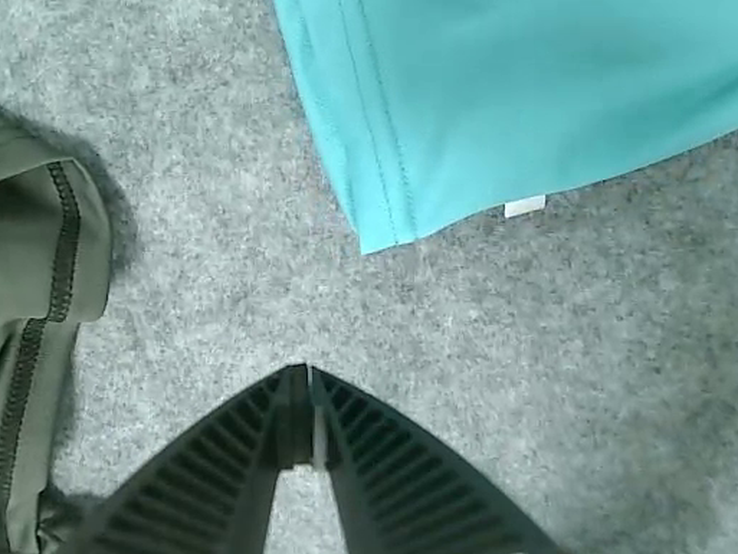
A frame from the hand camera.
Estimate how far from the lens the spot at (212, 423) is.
Roughly 10.8 cm from the viewpoint.

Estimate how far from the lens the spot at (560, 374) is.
Roughly 23.8 cm from the viewpoint.

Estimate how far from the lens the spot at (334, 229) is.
Roughly 22.5 cm from the viewpoint.

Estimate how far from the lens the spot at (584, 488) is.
Roughly 24.7 cm from the viewpoint.

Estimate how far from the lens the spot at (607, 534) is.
Roughly 24.9 cm from the viewpoint.

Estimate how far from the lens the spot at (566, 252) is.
Roughly 22.6 cm from the viewpoint.

